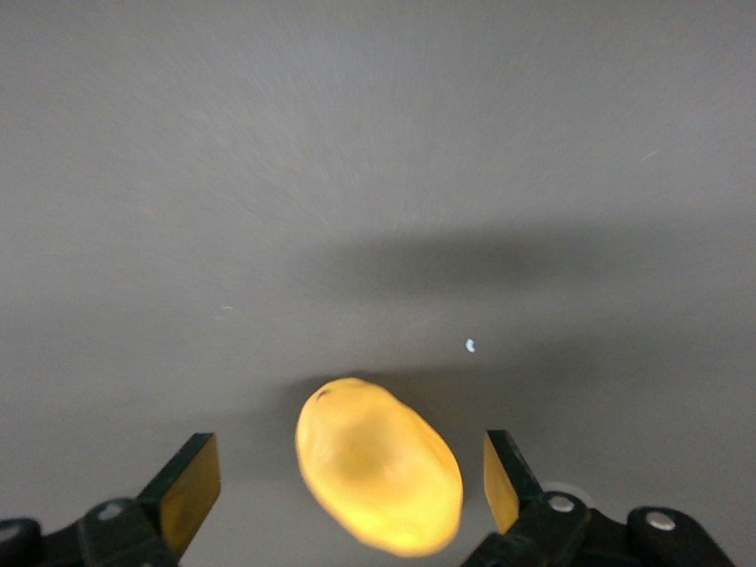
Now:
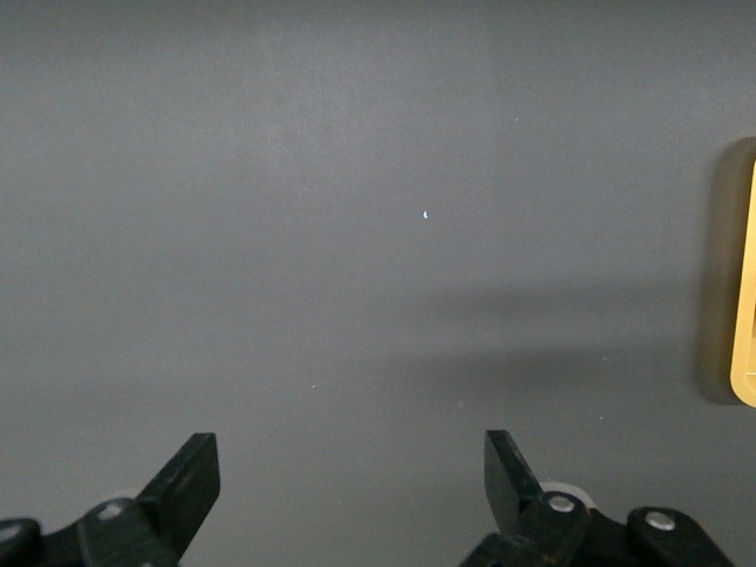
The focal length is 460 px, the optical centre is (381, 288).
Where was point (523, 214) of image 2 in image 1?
[657, 336]
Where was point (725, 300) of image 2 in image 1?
out of view
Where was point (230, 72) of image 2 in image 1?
[53, 81]
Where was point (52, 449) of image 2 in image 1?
out of view
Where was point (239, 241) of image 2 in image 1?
[109, 410]
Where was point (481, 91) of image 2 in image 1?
[576, 103]
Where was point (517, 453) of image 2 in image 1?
on the gripper
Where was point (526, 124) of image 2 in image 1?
[665, 166]
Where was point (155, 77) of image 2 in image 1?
out of view
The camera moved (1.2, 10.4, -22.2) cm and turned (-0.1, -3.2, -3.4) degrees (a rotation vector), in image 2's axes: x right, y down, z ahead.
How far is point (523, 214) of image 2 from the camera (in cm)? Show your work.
In image 1: (657, 336)
Lens distortion: small
With the camera's turn undone = (657, 336) rotated by (0.1, 3.2, 3.4) degrees = (690, 355)
Shift in x = 690 - 523 = 167 px
Pixels from centre = 690 - 381 = 309 px
Depth = (focal length * move right - pixels from centre * move ahead) / shift = (460 * 1.2 - 309 * (-22.2)) / 167 = (552 - (-6859.8)) / 167 = 7411.8 / 167 = 44.4 cm
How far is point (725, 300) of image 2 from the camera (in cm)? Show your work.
In image 1: out of view, so can't triangulate
Depth ~ 44.4 cm
